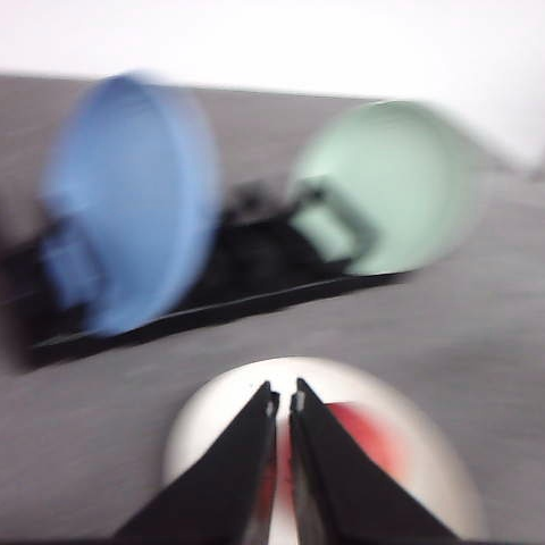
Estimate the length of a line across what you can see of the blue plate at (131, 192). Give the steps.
Physical size ≈ 19.5 cm
Opposite edges: (131, 75), (131, 328)
Apparent size = 328 - 75 = 253 px
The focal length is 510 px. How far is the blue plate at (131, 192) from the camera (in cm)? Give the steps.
Depth = focal length · physical size / apparent size = 510 · 19.5 / 253 = 39.3 cm
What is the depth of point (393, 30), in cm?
102.2
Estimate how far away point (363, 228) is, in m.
0.521
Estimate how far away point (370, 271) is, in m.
0.534
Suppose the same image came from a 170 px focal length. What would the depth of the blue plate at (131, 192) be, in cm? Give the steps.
Depth = focal length · physical size / apparent size = 170 · 19.5 / 253 = 13.1 cm
